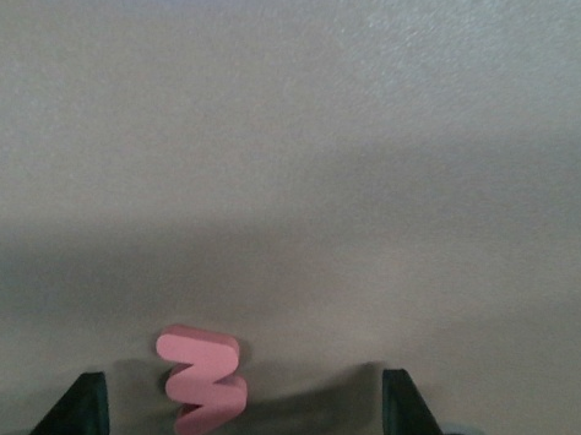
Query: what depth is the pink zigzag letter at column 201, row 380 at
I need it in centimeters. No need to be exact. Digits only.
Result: 15
